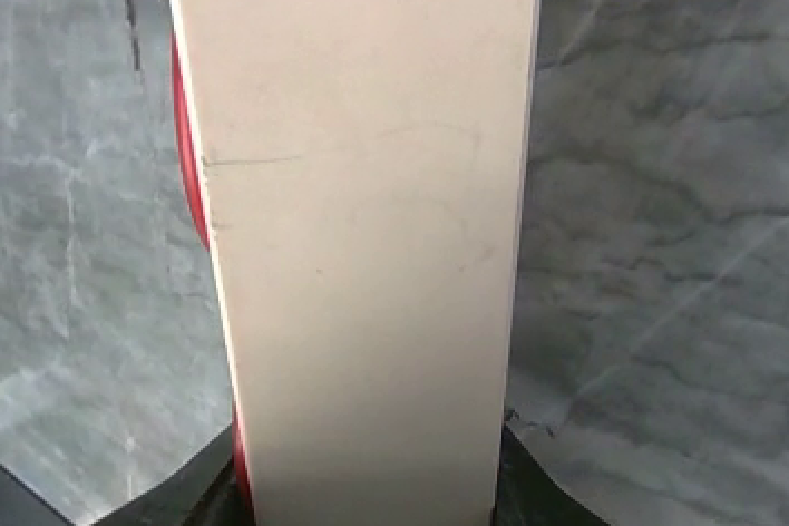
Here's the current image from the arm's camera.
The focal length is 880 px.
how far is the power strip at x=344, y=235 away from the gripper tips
Close to 7.4 centimeters.
